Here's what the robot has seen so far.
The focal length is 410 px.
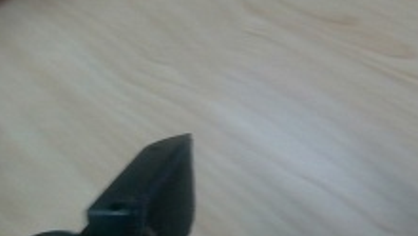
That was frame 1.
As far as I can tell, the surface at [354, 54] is 8.9 inches from the camera.
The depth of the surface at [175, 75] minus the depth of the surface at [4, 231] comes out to 1.4 inches.
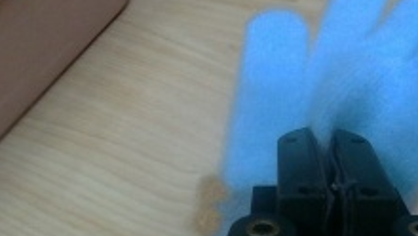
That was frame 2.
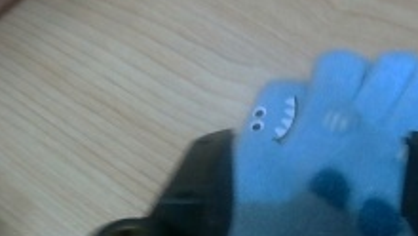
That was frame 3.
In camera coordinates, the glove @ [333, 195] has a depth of 4.2 inches.
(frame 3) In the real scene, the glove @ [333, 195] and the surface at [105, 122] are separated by 4.7 inches, point to point.
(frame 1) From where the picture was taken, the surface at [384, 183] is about 7.0 inches away.
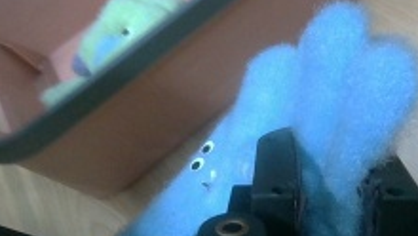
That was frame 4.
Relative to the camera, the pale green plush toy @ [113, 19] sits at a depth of 11.7 inches.
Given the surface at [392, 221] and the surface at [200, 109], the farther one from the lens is the surface at [200, 109].
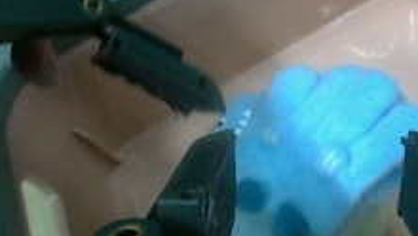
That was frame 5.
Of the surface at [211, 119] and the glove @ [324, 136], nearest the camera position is the glove @ [324, 136].
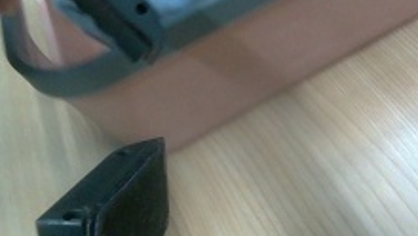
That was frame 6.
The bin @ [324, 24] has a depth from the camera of 8.4 inches.
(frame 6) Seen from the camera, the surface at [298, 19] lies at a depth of 8.0 inches.
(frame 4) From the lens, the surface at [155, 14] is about 11.2 inches away.
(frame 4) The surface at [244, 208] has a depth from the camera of 3.1 inches.
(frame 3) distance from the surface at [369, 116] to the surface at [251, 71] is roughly 2.6 inches
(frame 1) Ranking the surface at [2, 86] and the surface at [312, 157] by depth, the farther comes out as the surface at [2, 86].
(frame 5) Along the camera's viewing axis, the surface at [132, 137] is 10.7 inches out.
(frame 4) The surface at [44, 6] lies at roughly 14.5 inches from the camera.
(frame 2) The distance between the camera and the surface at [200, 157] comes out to 9.9 inches.
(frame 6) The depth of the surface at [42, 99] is 12.4 inches.
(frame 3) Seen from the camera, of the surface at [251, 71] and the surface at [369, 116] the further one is the surface at [251, 71].
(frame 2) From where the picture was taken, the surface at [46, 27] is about 11.5 inches away.
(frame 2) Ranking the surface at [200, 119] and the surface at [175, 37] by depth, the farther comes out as the surface at [175, 37].
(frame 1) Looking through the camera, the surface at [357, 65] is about 8.7 inches away.
